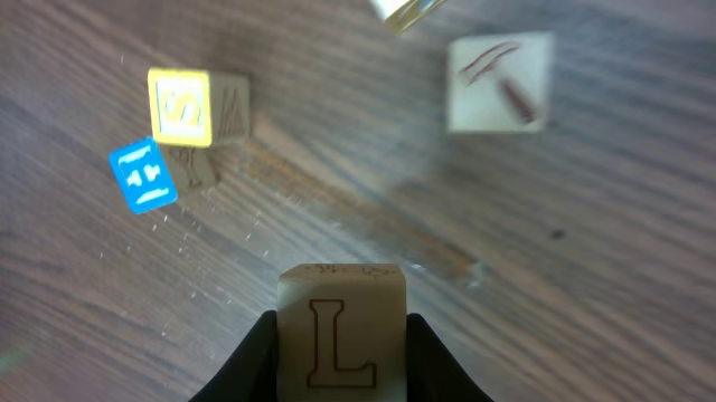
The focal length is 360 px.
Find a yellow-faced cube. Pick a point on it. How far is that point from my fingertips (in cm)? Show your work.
Where the fingertips would meet: pixel (353, 332), depth ≈ 9.5 cm
Yellow-faced cube: pixel (197, 98), depth ≈ 14.9 cm
Forward = object depth - fingertip depth = 14.9 - 9.5 = 5.4 cm
Right of the fingertips ≈ -6.4 cm
Down from the fingertips ≈ -7.6 cm
Distance = √(forward² + right² + down²) = √(5.4² + (-6.4)² + (-7.6)²) = 11.3 cm
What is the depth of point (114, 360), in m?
0.253
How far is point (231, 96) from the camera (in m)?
0.160
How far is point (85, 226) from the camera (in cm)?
22.8
